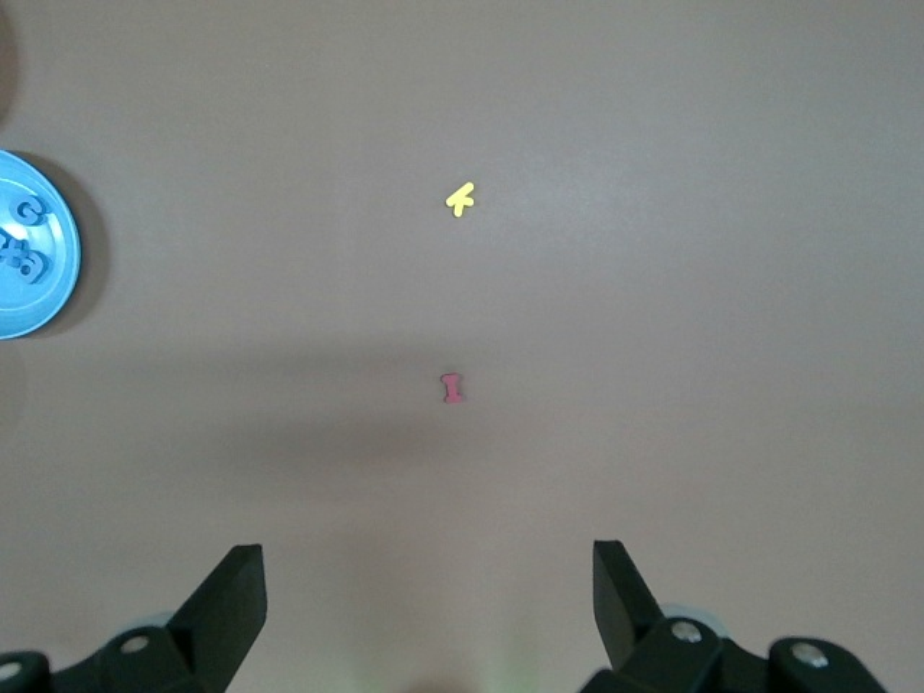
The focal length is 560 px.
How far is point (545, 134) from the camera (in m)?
0.575
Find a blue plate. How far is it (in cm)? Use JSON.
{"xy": [39, 244], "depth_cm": 59.0}
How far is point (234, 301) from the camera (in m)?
0.605
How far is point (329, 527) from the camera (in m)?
0.649
